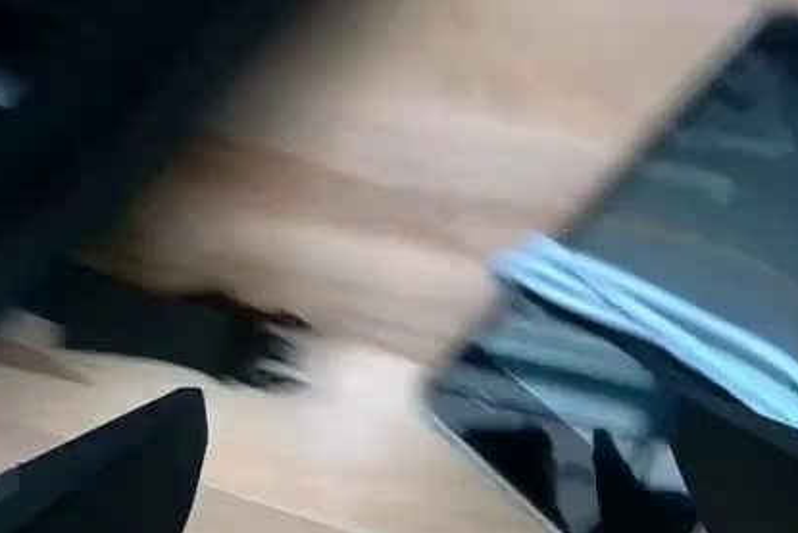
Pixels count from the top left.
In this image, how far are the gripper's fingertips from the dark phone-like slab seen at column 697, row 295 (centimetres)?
About 10.0 centimeters
